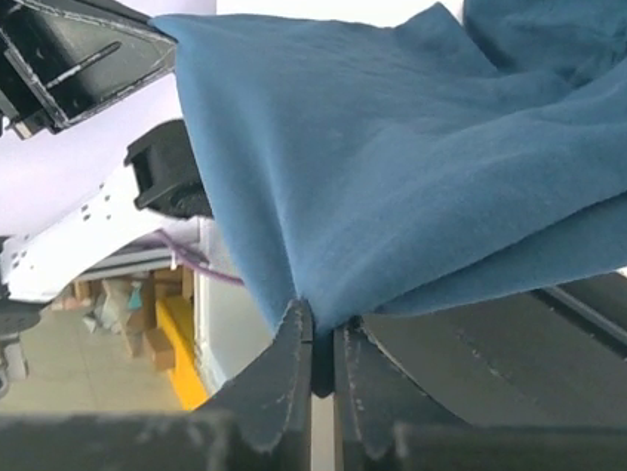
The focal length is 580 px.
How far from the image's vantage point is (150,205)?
1.661 feet

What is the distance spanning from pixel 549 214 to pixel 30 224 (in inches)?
31.98

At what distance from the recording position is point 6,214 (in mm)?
802

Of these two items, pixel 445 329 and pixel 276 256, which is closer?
pixel 276 256

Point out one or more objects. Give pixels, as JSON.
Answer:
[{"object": "cloth", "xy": [449, 160]}]

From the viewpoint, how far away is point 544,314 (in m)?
0.322

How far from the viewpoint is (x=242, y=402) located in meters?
0.081

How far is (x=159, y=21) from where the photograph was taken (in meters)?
0.280

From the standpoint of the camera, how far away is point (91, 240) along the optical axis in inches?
21.20

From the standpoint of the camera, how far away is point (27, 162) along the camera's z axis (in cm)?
78.8

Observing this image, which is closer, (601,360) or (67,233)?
(601,360)

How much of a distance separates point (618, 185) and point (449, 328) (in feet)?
0.742

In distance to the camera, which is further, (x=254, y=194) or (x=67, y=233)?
(x=67, y=233)

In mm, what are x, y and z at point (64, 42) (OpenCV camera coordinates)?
(-127, -99, 297)

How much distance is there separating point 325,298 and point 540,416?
25.9 cm

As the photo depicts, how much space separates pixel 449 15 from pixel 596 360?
0.209 metres

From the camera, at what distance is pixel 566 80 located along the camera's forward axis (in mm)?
279

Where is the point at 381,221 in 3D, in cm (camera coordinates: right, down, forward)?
(1.8, -0.4, 14.9)
